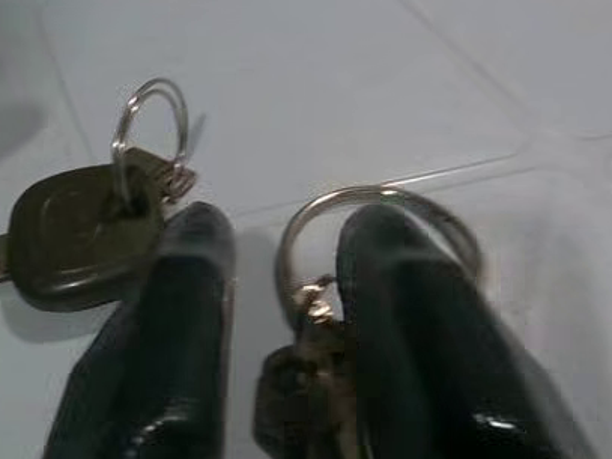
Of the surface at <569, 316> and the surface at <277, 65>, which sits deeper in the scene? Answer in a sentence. The surface at <277, 65> is further.
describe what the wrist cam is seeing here Two dark gripper fingers are over a white tiled surface, with a dark-headed key on a small ring at left and a larger metal ring with dark items attached at the right finger.
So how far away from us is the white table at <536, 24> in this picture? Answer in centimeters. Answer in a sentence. I'd estimate 18.2 centimetres.
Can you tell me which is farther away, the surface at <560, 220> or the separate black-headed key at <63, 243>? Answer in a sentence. The surface at <560, 220> is more distant.
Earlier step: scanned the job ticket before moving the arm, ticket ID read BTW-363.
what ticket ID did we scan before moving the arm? BTW-363
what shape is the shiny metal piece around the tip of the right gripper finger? It's a round, open loop.
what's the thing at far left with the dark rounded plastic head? a key
